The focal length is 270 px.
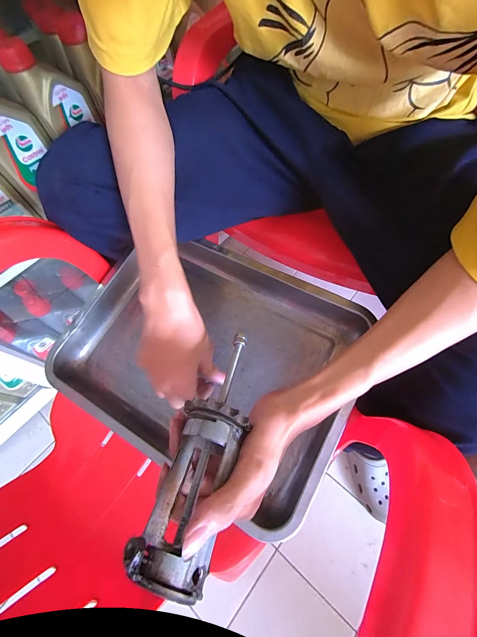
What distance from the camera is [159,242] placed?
27.6cm

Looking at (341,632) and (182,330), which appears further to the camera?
(341,632)

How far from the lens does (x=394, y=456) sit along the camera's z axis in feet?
0.73

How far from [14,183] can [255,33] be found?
42.8 cm

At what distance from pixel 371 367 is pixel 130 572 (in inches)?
8.21

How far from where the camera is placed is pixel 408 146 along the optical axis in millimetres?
339

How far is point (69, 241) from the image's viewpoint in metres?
0.37

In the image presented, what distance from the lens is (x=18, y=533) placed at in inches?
11.65

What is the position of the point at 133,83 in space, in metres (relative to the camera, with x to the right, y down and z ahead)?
(-0.106, -0.236, 0.270)

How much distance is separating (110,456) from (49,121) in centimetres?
52.4

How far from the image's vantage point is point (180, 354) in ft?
0.94

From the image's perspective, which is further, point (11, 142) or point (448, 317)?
point (11, 142)

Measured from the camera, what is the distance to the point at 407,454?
21.3 cm

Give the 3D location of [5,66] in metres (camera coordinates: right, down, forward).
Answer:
(-0.325, -0.352, 0.377)

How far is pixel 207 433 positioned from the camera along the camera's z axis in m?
0.19

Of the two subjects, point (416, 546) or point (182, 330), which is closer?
point (416, 546)

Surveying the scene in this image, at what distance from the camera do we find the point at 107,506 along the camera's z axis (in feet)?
1.15

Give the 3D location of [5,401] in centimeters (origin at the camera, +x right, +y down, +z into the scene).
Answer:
(-60.5, 21.5, 69.9)

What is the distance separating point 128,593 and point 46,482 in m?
0.16

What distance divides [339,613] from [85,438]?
65.4cm

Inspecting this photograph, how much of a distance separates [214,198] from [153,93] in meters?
0.14

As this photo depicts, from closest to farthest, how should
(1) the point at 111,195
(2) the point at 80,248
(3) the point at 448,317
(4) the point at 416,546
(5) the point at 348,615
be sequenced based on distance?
(4) the point at 416,546 → (3) the point at 448,317 → (1) the point at 111,195 → (2) the point at 80,248 → (5) the point at 348,615

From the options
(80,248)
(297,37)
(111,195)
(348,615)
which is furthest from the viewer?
(348,615)
